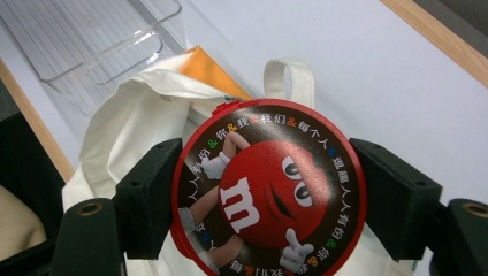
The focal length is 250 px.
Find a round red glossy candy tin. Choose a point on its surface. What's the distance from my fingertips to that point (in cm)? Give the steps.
Where the fingertips would meet: at (263, 152), depth ~ 11.2 cm
Round red glossy candy tin: at (269, 186), depth ~ 8.1 cm
Ahead = object depth - fingertip depth = 8.1 - 11.2 = -3.1 cm
Right of the fingertips ~ 0.0 cm
Down from the fingertips ~ 0.9 cm
Distance = sqrt(ahead**2 + right**2 + down**2) = sqrt((-3.1)**2 + 0.0**2 + 0.9**2) = 3.2 cm
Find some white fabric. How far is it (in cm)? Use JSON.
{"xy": [160, 106], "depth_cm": 24.7}
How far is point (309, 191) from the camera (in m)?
0.081
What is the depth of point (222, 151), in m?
0.083
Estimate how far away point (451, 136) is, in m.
0.325
